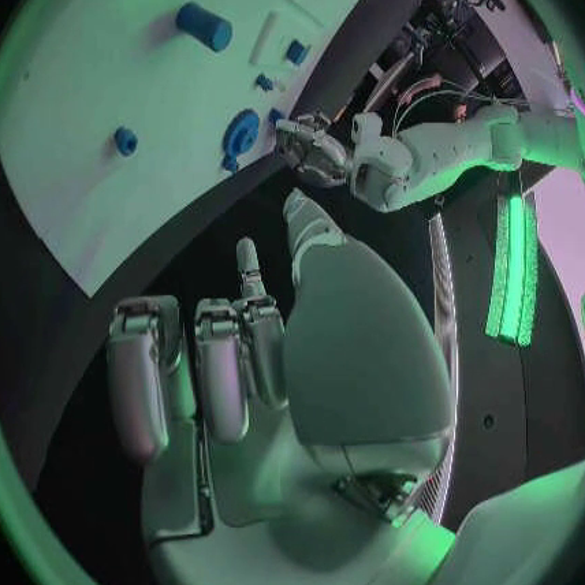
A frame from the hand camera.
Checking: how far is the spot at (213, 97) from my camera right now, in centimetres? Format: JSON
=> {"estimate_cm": 13.2}
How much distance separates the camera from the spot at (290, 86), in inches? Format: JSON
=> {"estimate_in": 8.6}
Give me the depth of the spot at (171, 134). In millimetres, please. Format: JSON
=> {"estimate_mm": 122}
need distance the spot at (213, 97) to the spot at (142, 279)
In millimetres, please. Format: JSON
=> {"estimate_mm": 238}
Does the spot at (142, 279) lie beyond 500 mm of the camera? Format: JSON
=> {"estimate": false}
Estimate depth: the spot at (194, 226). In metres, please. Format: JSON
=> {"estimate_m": 0.310}
